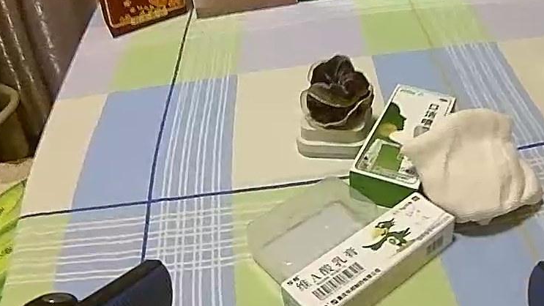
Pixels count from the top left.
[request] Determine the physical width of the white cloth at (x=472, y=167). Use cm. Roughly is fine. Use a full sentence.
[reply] Side to side, the width of the white cloth at (x=472, y=167) is about 8 cm.
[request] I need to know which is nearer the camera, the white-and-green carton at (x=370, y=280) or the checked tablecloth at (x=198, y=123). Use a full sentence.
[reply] Of the white-and-green carton at (x=370, y=280) and the checked tablecloth at (x=198, y=123), the one in front from the camera's view is the white-and-green carton.
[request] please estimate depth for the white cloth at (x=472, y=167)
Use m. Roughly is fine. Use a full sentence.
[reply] In this image, the depth of the white cloth at (x=472, y=167) is roughly 0.38 m.
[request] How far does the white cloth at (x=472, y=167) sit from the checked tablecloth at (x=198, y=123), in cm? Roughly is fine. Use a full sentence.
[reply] The distance from the checked tablecloth at (x=198, y=123) to the white cloth at (x=472, y=167) is 27 cm.
